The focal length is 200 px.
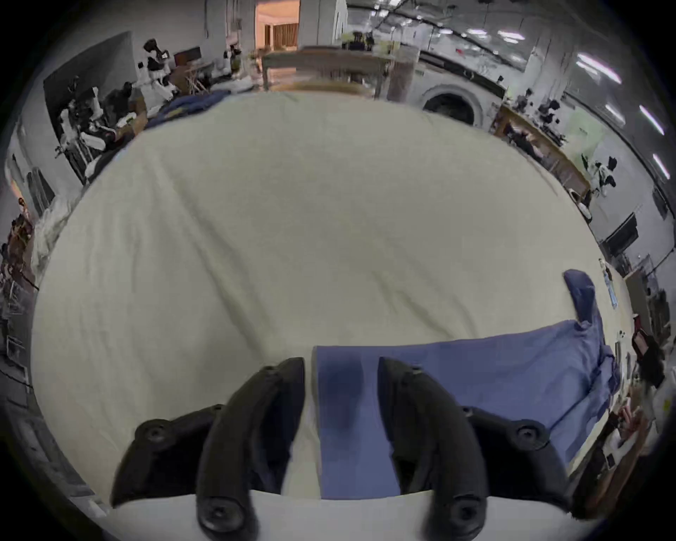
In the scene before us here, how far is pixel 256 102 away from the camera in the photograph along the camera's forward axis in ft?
1.324

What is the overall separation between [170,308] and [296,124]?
37.3 cm

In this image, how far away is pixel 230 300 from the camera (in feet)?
0.488

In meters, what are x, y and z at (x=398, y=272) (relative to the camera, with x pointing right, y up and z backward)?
(0.055, -0.001, -0.179)

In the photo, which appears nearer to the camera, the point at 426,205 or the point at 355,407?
the point at 355,407

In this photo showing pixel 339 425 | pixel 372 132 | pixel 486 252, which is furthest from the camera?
pixel 372 132

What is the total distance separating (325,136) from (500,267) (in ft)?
1.106

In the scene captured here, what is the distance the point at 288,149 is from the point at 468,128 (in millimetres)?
704

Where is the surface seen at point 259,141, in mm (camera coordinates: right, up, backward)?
(-131, 215, -272)

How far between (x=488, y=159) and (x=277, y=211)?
1.808 ft

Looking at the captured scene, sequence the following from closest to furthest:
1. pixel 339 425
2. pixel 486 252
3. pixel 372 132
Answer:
1. pixel 339 425
2. pixel 486 252
3. pixel 372 132

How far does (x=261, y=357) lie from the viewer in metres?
0.131

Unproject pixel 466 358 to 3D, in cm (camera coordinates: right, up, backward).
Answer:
(11.5, -7.8, -14.6)

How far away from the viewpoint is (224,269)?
16.1 cm

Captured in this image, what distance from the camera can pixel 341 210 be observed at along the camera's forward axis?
0.207m

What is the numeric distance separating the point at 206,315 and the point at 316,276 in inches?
3.91

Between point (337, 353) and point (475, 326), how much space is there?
0.134m

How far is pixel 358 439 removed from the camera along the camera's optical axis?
0.110 metres

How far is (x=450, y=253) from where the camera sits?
0.198m

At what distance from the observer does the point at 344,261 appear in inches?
7.00

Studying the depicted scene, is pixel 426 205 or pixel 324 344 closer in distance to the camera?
pixel 324 344

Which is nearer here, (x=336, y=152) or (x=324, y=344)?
(x=324, y=344)

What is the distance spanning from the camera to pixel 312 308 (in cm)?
15.4
